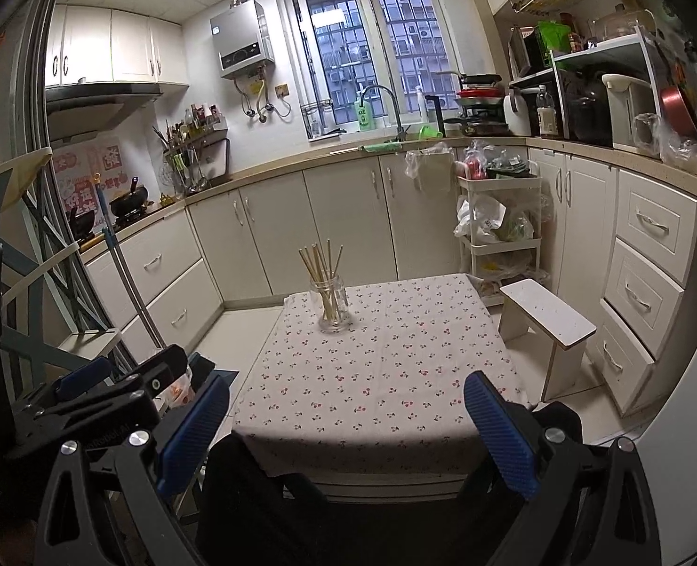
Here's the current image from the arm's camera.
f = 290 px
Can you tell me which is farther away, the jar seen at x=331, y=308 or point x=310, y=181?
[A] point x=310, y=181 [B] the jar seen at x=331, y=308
A

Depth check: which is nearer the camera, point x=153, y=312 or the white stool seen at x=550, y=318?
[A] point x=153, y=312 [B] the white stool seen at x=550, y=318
B

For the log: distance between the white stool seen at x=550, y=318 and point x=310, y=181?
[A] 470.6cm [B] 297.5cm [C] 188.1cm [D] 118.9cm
D

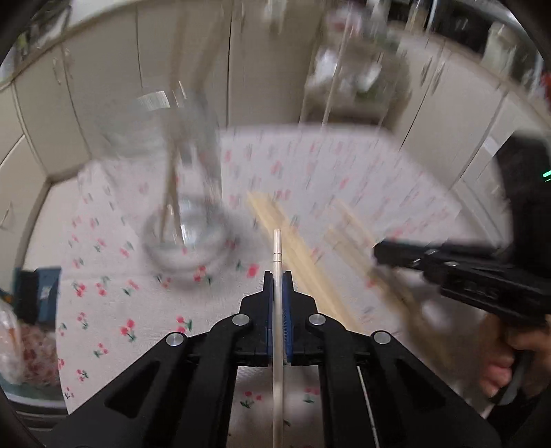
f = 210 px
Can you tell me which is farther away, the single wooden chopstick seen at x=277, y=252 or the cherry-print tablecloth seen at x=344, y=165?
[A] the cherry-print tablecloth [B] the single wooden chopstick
A

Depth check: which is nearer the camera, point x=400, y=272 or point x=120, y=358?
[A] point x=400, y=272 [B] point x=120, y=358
B

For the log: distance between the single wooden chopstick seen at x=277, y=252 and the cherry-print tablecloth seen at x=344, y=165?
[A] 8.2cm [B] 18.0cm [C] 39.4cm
B

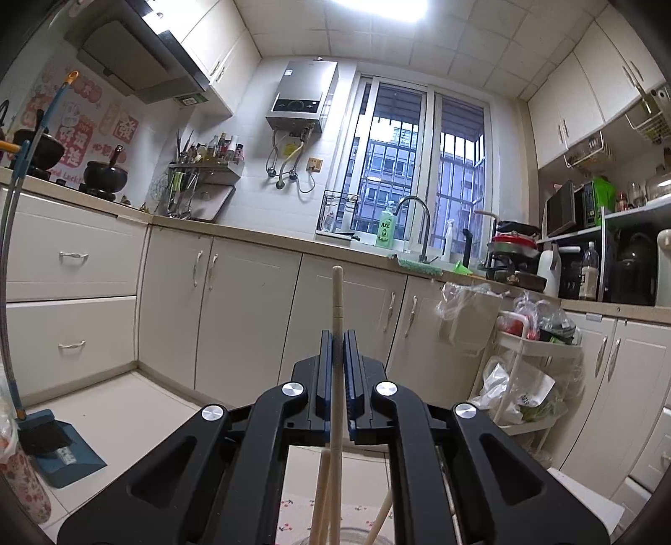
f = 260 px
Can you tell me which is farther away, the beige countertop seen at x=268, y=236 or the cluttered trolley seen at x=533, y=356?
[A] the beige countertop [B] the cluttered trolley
A

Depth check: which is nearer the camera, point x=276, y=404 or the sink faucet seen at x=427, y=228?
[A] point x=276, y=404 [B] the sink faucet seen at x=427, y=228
A

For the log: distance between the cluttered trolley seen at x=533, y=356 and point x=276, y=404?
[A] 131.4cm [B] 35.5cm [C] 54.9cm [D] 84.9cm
D

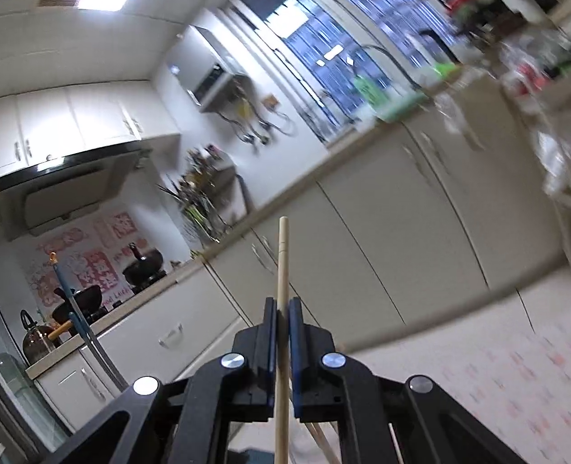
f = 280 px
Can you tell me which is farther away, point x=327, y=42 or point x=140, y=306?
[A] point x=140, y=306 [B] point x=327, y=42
B

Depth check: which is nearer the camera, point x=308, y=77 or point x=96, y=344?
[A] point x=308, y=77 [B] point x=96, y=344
B

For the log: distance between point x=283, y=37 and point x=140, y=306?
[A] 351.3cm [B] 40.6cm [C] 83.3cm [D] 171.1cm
D

